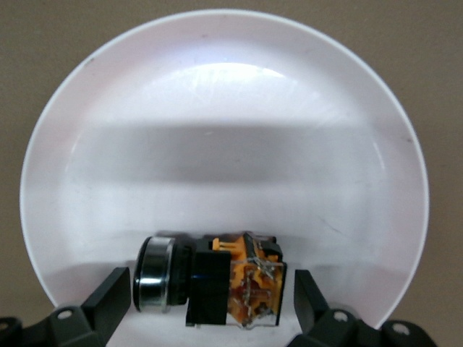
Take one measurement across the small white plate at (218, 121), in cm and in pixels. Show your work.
Actual size ≈ 17.6 cm
Opposite edges: (22, 177), (426, 179)
Apparent size = √((426 − 22)² + (179 − 177)²) = 404 px
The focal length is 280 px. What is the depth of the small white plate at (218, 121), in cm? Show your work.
Depth = focal length × actual size ÷ apparent size = 280 × 17.6 ÷ 404 = 12.2 cm
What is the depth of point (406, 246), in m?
0.13
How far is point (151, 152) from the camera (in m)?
0.14
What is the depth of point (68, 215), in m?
0.14
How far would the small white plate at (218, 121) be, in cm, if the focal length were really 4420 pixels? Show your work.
Depth = focal length × actual size ÷ apparent size = 4420 × 17.6 ÷ 404 = 192.6 cm
